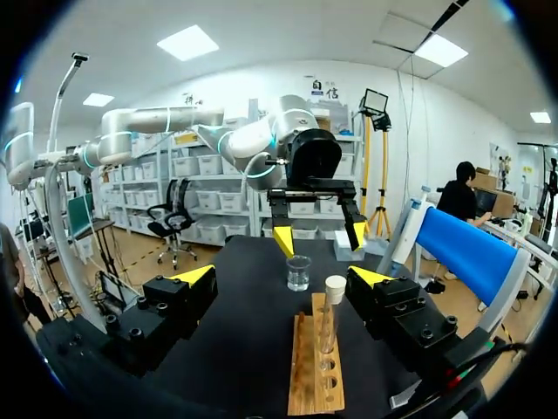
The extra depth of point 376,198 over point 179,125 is 5.5 ft.
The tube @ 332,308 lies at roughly 0.6 ft from the camera.
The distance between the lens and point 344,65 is 6.4 ft.
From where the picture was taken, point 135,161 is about 8.3 ft away.
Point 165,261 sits 6.0 ft from the camera.
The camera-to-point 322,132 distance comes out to 0.7 ft.
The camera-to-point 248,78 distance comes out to 7.2 ft.
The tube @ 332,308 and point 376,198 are 7.9 ft apart.
